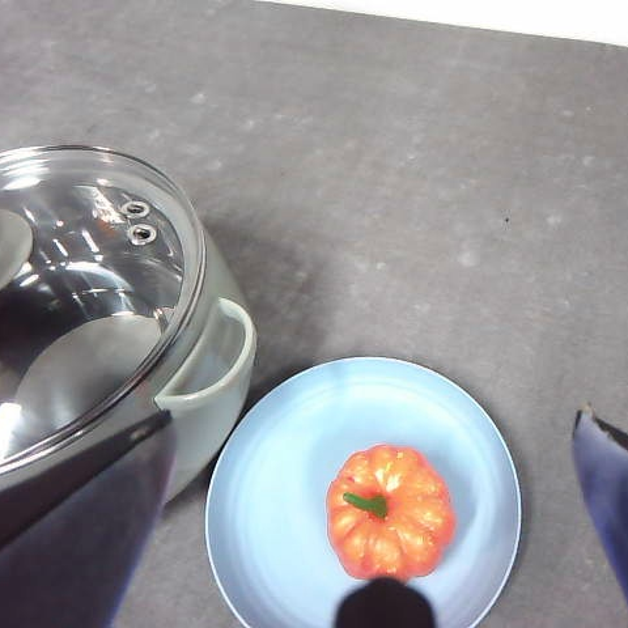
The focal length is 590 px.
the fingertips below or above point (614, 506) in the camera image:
above
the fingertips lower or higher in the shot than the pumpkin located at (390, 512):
higher
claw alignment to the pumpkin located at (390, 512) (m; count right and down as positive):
[+0.01, +0.16]
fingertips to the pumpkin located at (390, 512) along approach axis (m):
0.16
